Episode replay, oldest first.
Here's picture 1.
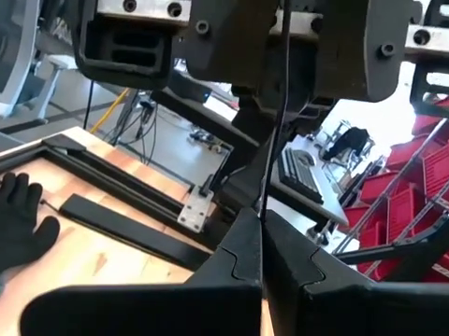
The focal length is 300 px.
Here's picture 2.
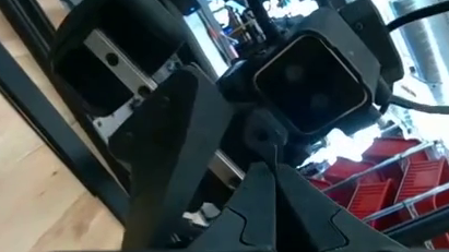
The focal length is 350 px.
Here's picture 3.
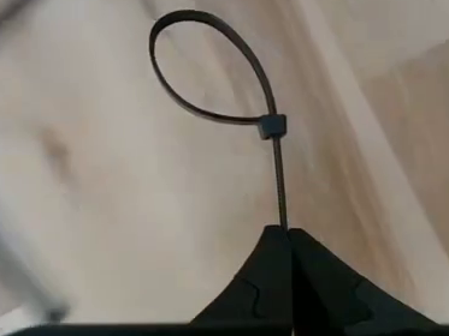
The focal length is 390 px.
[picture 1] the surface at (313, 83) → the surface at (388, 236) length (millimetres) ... 2016
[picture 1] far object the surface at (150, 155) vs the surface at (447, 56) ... surface at (150, 155)
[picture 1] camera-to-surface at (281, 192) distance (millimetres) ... 931
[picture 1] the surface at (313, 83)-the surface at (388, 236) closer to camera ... surface at (313, 83)
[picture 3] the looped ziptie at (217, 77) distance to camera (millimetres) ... 154
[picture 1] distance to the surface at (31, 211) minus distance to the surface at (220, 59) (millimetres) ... 322
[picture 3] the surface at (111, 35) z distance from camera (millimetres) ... 165
